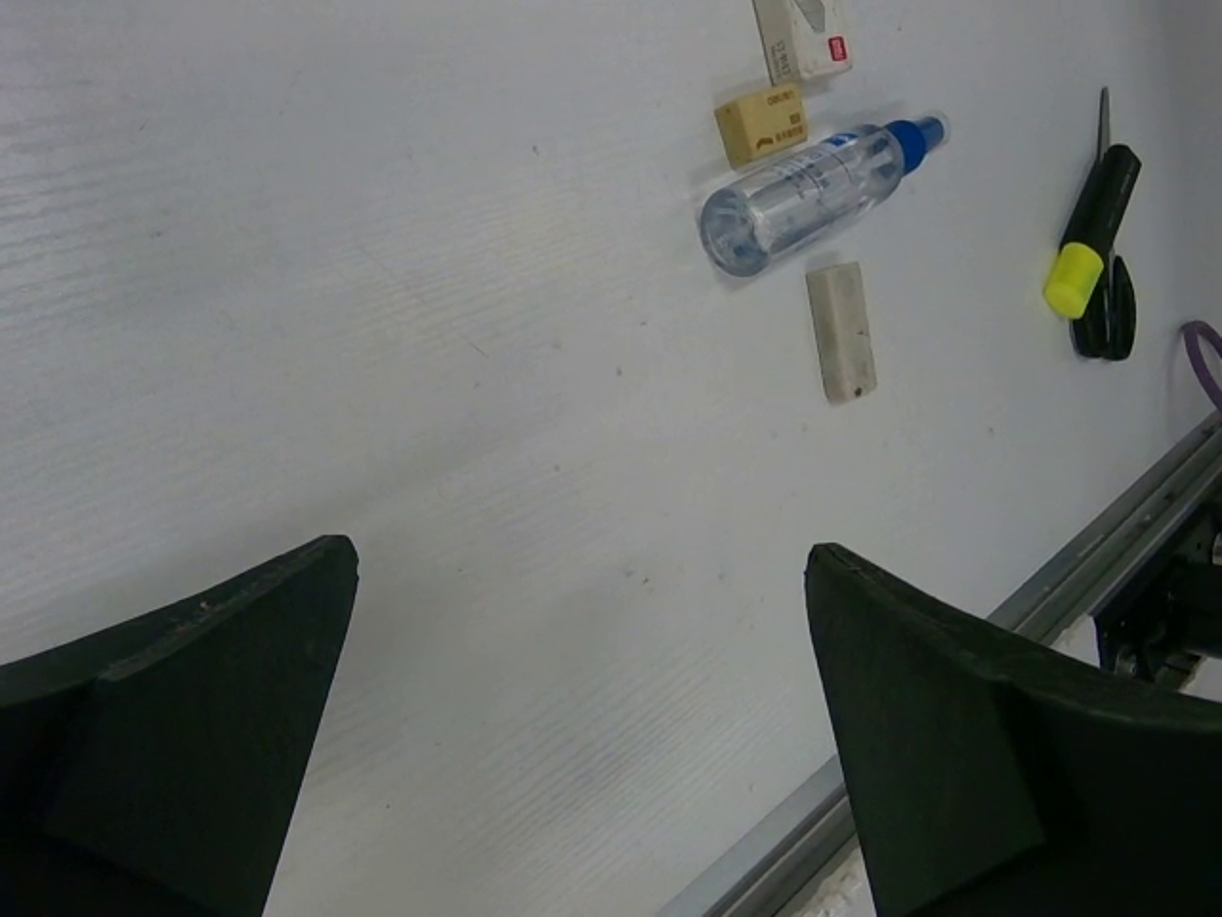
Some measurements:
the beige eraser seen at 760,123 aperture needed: 2cm
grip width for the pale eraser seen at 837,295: 2cm
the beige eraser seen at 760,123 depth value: 27cm
